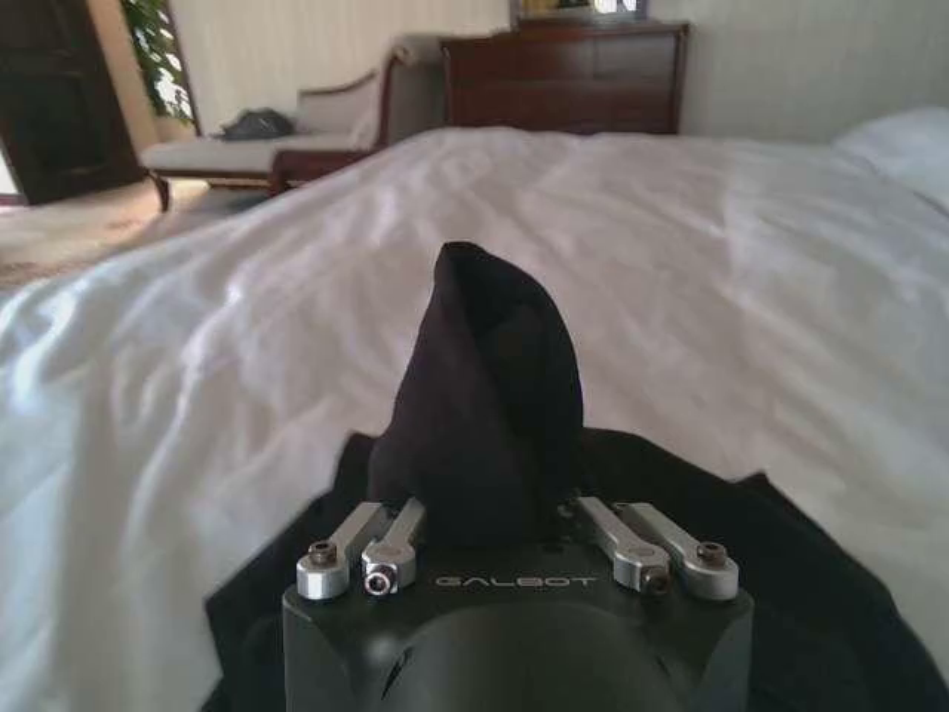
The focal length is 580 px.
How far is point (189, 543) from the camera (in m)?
0.291
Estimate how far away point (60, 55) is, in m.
3.907
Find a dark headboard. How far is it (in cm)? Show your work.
Location: (579, 77)
Edge pixels: (448, 75), (682, 78)
Size in the image = sqrt((682 - 448)^2 + (78 - 75)^2) = 234 px
Actual size ≈ 111.8 cm
Distance = focal length * actual size / size in the image = 580 * 111.8 / 234 = 277.1 cm
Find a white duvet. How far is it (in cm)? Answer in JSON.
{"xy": [749, 292], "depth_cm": 52.2}
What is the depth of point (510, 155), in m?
1.144
